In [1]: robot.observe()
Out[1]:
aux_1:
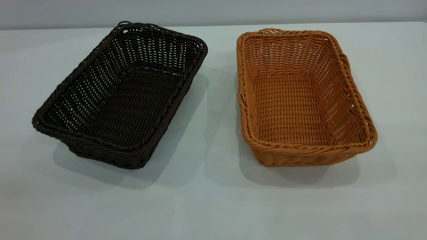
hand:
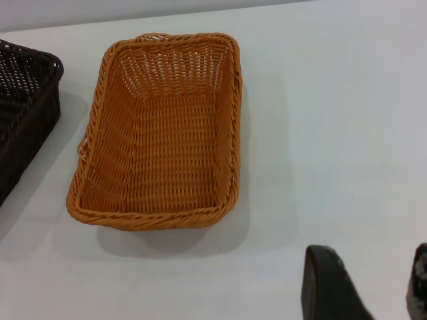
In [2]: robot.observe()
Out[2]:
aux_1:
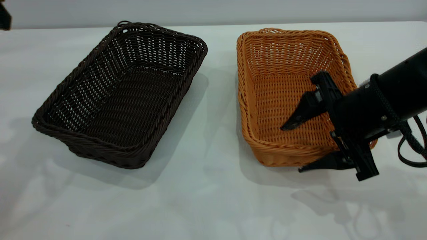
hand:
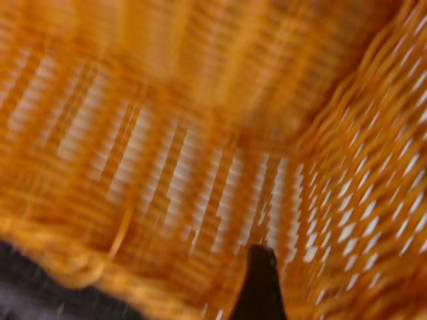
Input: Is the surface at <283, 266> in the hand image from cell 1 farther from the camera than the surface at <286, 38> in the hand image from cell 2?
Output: Yep
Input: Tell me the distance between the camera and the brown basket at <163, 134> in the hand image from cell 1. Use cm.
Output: Roughly 58.7 centimeters
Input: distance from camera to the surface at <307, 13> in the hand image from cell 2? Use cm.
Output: Roughly 15.2 centimeters
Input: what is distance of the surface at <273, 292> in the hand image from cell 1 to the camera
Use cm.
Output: Roughly 45.8 centimeters
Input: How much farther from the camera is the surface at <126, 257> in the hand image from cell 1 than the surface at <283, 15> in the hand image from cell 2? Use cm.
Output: 34.5 centimeters
